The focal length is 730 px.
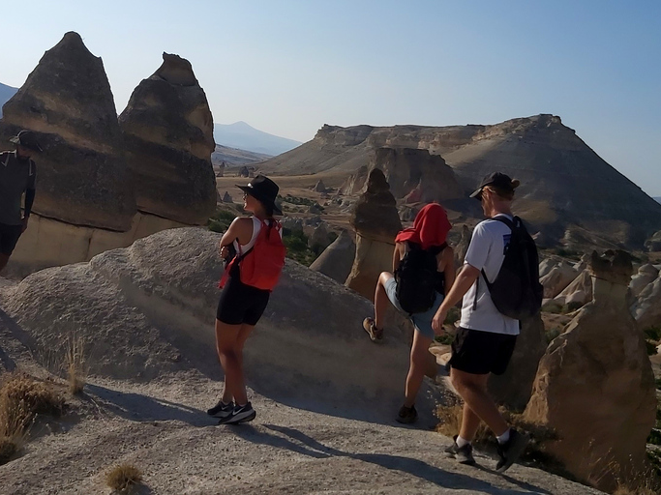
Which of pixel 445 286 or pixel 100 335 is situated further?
pixel 100 335

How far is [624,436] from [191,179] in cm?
708

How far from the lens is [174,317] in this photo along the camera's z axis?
5.89 m

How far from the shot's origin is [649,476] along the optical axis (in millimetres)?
7056

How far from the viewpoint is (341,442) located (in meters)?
4.06

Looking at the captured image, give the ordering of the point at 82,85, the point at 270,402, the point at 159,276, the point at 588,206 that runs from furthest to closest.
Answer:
the point at 588,206 → the point at 82,85 → the point at 159,276 → the point at 270,402

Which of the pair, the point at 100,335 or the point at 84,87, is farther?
the point at 84,87

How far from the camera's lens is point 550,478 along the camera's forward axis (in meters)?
3.79

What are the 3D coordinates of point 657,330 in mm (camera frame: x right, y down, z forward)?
(8764, 2218, 19649)

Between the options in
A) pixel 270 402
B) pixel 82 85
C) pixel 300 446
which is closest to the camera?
pixel 300 446

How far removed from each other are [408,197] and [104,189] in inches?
1321

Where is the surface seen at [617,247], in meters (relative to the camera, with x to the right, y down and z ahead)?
(17.91, -0.03, 45.65)

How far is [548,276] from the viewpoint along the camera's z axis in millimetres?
24060

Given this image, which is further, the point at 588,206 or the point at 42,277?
the point at 588,206

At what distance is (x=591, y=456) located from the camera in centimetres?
604

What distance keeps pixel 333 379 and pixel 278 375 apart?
43 cm

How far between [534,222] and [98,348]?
146 ft

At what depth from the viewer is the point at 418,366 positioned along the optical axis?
4.45 metres

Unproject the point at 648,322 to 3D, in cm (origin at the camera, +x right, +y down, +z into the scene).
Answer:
(885, 208, 2037)

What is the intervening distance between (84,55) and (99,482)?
8114 millimetres

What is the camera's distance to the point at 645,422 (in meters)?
7.41

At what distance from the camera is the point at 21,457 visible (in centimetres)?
374

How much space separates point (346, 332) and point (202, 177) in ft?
20.2
